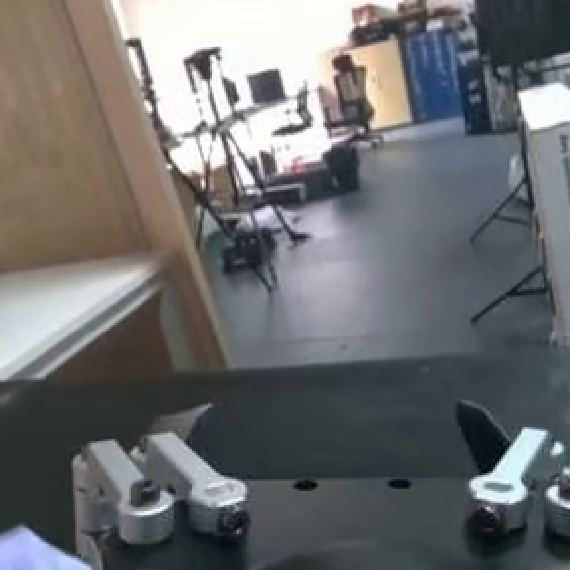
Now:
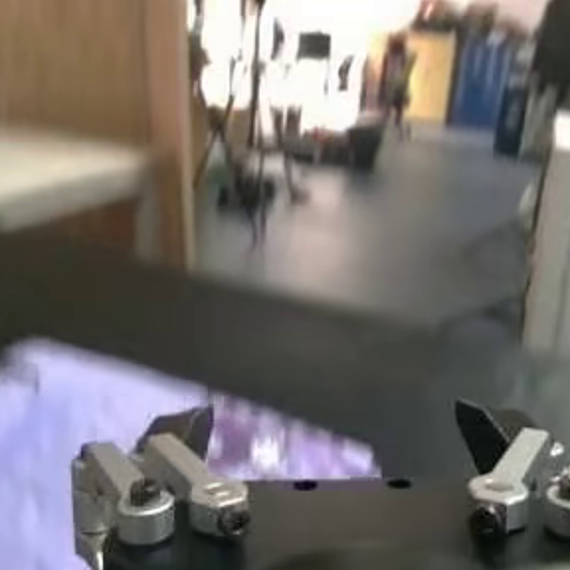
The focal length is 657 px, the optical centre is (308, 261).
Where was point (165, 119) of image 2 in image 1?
[158, 218]
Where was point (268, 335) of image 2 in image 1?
[330, 412]
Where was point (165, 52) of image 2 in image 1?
[138, 155]
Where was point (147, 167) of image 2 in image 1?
[158, 270]
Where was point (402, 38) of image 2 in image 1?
[347, 55]
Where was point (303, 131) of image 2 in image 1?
[282, 169]
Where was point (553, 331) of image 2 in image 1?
out of view
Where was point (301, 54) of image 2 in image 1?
[256, 97]
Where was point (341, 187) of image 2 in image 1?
[334, 215]
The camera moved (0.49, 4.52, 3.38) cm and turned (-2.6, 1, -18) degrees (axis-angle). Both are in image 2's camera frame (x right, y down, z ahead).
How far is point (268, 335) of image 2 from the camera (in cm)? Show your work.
Same point in image 1: (330, 412)
Lens distortion: small
Corrected for the turn = (330, 412) rotated by (2.6, -1, 18) degrees = (276, 379)
Parallax in y = 379 − 335 = 44 px
Pixels from centre = 379 − 261 = 118 px
Depth = (focal length × move down − pixels from centre × move ahead) / parallax = (657 × 4.52 − 118 × 3.38) / 44 = (2969.64 − 398.84) / 44 = 2570.8 / 44 = 58.4 cm
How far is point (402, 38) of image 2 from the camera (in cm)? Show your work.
Same point in image 1: (347, 55)
Lens distortion: small
Corrected for the turn = (347, 55) rotated by (2.6, -1, 18) degrees = (403, 43)
Parallax in y = 43 − 38 = 5 px, too small to triangulate
Depth by eye ≈ 673.5 cm
